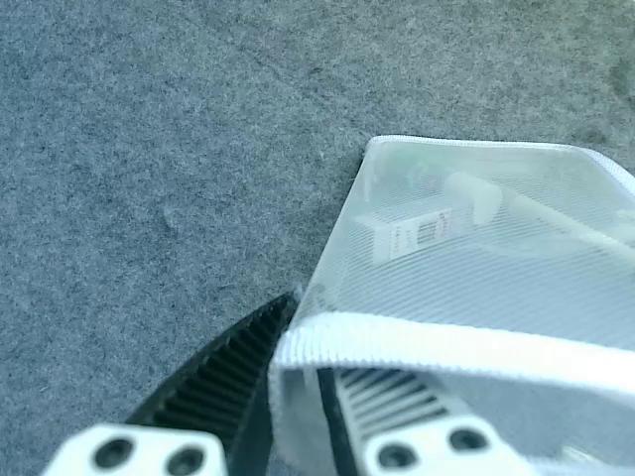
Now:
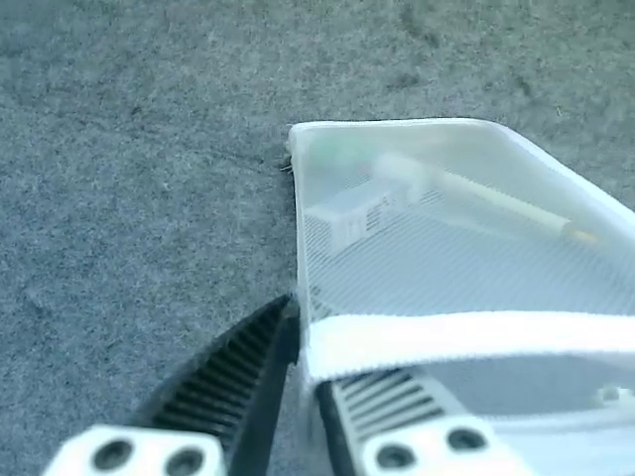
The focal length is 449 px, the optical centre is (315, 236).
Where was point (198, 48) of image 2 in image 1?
[395, 30]
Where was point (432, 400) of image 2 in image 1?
on the gripper
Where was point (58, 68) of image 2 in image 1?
[252, 2]
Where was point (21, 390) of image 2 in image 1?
[128, 296]
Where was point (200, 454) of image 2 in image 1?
on the gripper
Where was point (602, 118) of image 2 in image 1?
out of view
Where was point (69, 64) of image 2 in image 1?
[265, 2]
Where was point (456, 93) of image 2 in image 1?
out of view
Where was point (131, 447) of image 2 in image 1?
on the gripper
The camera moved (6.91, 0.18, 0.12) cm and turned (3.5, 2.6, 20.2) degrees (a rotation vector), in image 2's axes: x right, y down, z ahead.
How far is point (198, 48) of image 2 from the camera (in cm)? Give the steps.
In image 1: (395, 30)
Lens distortion: small
With the camera's turn undone = (395, 30) rotated by (-3.5, -2.6, -20.2) degrees = (304, 52)
Parallax in x = 304 - 198 = 106 px
Pixels from centre = 304 - 315 = -11 px
Depth = (focal length * move right - pixels from centre * move ahead) / parallax = (449 * 6.91 - (-11) * 0.12) / 106 = (3102.59 - (-1.32)) / 106 = 3103.91 / 106 = 29.3 cm
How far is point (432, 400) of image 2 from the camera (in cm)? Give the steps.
In image 1: it moves with the camera, so can't triangulate
Depth ≈ 8.8 cm
